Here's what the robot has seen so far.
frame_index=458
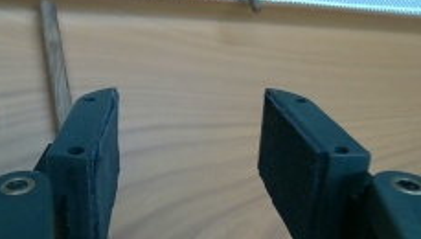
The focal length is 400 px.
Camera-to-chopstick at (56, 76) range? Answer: 14.8 centimetres
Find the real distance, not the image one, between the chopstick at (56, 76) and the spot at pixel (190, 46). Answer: 6.7 centimetres
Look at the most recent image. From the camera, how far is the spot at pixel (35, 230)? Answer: 6.0 centimetres
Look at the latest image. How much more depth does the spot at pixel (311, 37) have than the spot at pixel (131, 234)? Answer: 10.0 centimetres
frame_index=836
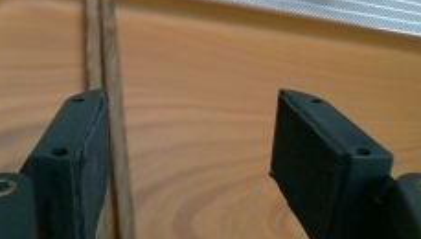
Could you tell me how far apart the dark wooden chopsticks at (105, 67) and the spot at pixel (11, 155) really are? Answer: 5.8 centimetres
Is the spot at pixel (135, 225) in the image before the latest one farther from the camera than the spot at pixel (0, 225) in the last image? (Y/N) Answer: Y
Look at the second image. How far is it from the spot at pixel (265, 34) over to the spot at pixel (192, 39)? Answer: 5.5 centimetres
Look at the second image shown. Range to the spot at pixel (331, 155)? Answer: 8.3 centimetres
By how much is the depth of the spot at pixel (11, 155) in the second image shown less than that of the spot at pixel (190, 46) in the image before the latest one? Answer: 5.7 centimetres
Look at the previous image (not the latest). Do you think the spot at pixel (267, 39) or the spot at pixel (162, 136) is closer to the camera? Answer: the spot at pixel (162, 136)
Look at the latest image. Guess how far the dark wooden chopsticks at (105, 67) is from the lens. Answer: 17.2 centimetres
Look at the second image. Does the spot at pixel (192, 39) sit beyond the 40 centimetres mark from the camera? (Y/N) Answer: N
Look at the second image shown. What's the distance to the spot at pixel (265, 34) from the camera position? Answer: 24.4 centimetres
